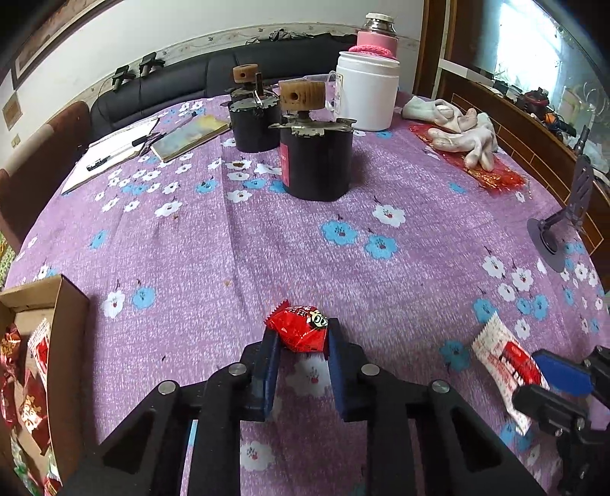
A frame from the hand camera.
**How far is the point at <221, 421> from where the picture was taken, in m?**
approximately 0.054 metres

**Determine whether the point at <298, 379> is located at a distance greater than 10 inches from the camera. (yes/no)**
no

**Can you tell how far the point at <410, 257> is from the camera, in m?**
approximately 0.153 metres

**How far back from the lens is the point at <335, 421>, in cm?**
approximately 10.0 centimetres

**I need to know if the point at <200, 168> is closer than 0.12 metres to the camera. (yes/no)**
no

